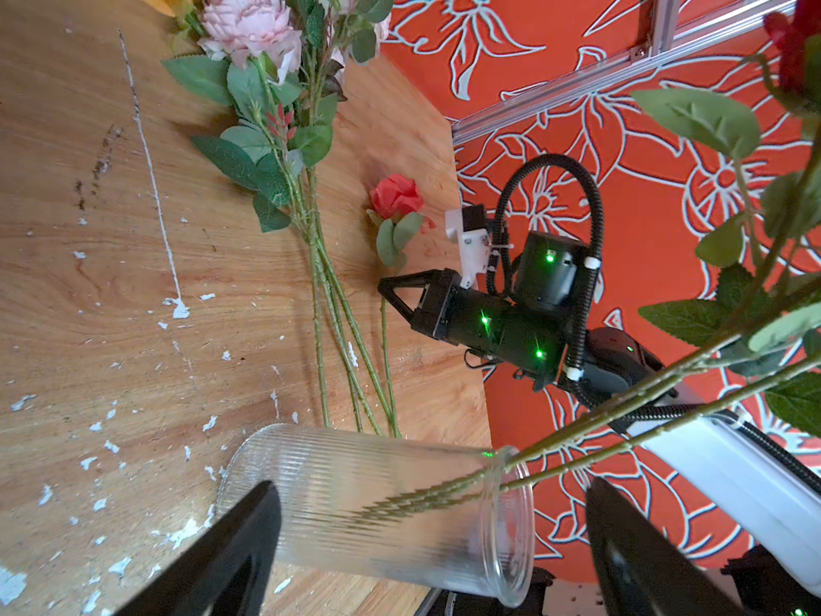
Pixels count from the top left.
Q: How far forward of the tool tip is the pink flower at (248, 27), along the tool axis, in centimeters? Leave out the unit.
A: 24.0
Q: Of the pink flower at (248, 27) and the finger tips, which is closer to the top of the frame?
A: the pink flower at (248, 27)
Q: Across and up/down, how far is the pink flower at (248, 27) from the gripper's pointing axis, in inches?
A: left: 4.9 / up: 5.4
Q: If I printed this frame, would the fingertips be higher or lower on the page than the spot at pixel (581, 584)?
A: higher
